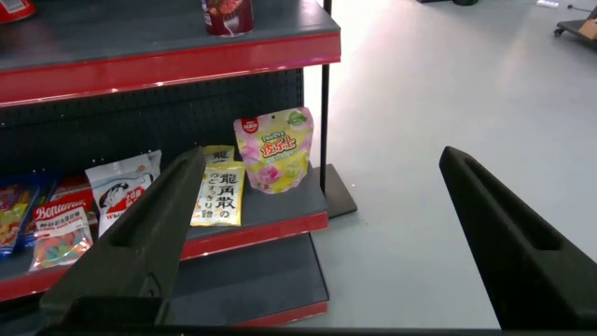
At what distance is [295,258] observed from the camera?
112.1 cm

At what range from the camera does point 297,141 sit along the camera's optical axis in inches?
28.11

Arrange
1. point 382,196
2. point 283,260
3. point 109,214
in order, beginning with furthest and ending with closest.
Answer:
point 382,196 → point 283,260 → point 109,214

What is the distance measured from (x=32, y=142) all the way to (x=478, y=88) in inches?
95.87

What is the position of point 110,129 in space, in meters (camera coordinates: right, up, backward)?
(-0.493, 0.104, -0.812)

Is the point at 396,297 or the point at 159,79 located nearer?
the point at 159,79

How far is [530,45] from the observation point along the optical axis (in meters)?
2.566

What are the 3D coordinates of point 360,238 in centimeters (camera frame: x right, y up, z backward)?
(27.3, -29.9, -130.9)

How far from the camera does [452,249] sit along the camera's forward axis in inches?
49.87

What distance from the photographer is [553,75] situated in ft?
7.374

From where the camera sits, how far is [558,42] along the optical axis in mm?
2598

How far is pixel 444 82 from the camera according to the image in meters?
2.190

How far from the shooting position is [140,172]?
30.39 inches

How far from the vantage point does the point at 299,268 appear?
3.588ft

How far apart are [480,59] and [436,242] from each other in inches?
72.38

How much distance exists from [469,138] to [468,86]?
56.8 centimetres

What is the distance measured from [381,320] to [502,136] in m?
1.401

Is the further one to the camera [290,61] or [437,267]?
[437,267]

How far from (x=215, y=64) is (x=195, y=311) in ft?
2.828

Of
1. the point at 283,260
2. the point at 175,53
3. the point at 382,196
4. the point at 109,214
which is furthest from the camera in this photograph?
the point at 382,196

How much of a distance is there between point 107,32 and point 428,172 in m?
1.507

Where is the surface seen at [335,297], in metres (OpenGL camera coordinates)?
(0.144, -0.476, -1.133)

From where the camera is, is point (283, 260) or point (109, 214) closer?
point (109, 214)
